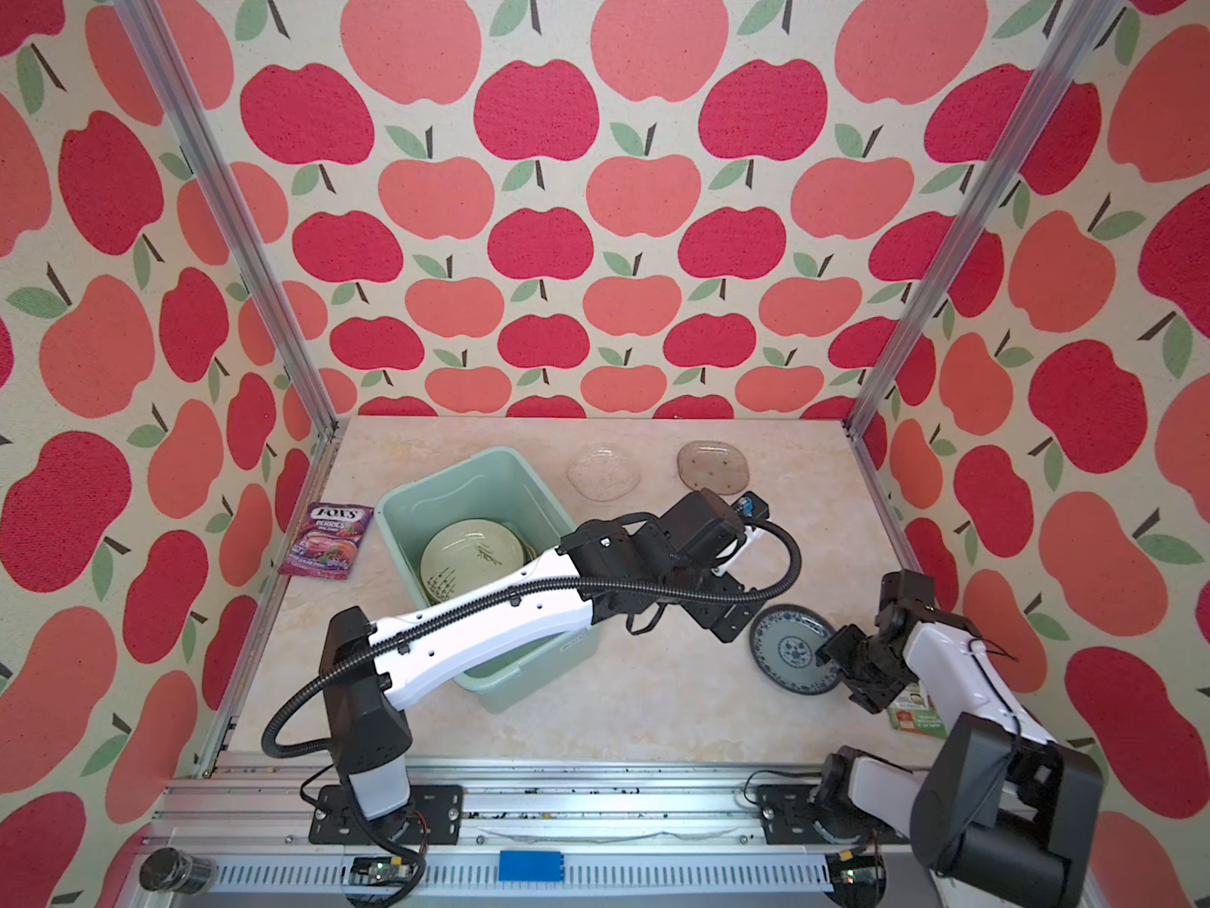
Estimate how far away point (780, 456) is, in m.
1.173
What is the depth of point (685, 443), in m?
1.191
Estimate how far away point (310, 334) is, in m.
1.097
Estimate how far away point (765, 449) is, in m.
1.182
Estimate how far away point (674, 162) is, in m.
0.881
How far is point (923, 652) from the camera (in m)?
0.588
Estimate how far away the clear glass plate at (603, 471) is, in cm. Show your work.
Edge pixels: (566, 471), (640, 471)
Real size: about 15.3 cm
Size in pixels = 640 - 566 = 74 px
Focal length: about 550 px
Distance from the camera = focal length * real size / size in pixels = 550 * 15.3 / 74 = 113.7 cm
